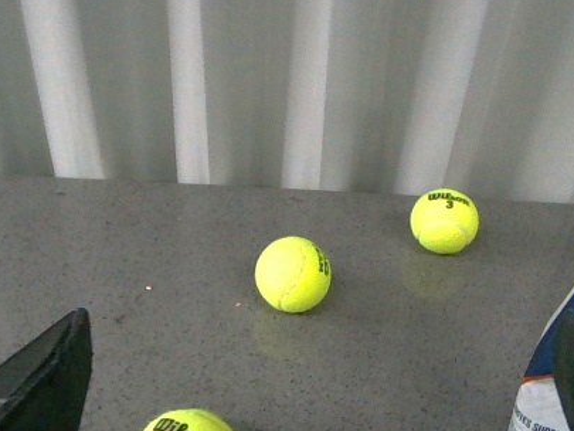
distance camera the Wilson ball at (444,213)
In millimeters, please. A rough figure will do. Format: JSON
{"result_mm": 575}

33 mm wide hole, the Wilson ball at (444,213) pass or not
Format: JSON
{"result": false}

